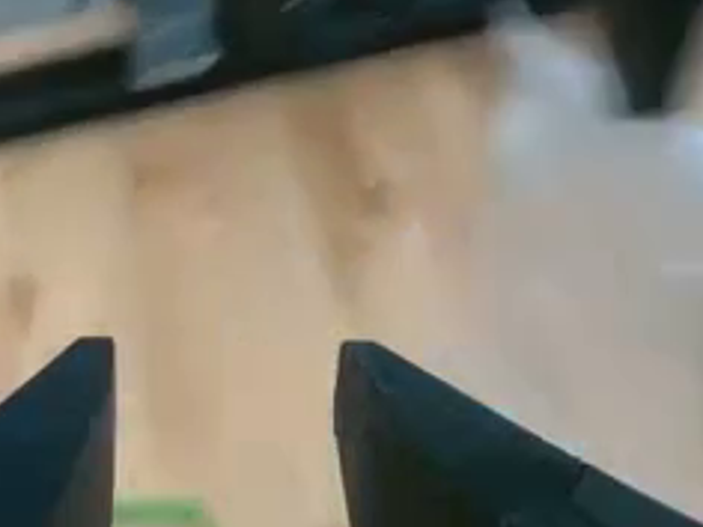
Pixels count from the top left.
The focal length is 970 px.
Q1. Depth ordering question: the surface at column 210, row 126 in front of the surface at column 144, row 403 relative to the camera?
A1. no

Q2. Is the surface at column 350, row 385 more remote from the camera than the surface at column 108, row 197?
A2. no

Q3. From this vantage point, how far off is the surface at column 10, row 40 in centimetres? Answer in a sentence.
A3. I'd say 67.2 centimetres.

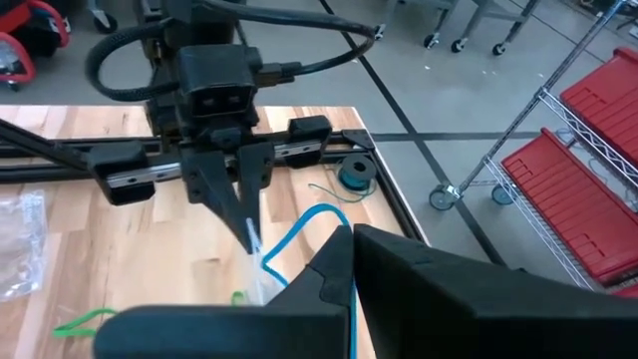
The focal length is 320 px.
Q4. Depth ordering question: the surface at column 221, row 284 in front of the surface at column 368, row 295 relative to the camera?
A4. no

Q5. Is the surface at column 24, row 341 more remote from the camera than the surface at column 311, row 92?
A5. no

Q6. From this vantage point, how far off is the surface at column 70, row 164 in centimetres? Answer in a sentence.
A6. I'd say 47.8 centimetres.

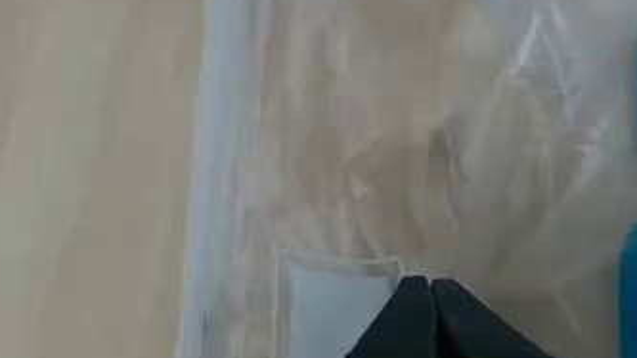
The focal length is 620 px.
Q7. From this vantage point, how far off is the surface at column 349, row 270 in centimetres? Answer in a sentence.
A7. I'd say 12.5 centimetres.

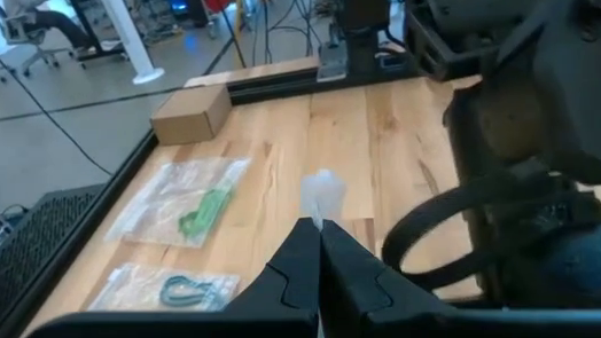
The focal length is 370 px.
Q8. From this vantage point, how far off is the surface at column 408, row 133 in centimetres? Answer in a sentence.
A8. I'd say 50.6 centimetres.

